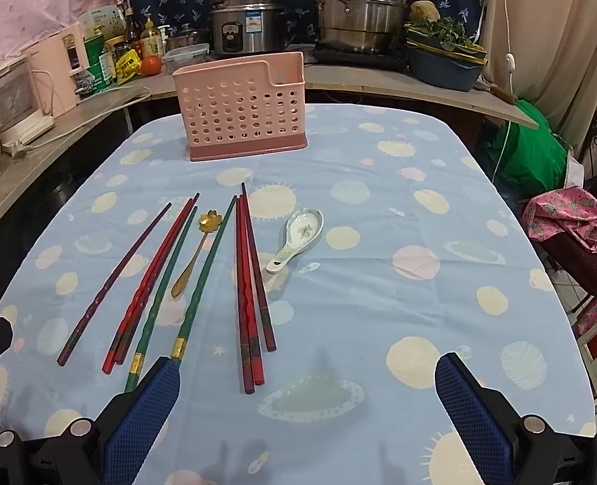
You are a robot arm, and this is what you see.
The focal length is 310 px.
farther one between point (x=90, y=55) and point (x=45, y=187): Point (x=90, y=55).
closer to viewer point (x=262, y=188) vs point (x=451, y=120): Point (x=262, y=188).
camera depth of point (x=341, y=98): 28 inches.
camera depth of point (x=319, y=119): 23 inches.
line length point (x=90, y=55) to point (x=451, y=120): 42 inches.
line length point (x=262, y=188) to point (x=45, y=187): 23 inches.
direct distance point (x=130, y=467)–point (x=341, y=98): 31 inches.
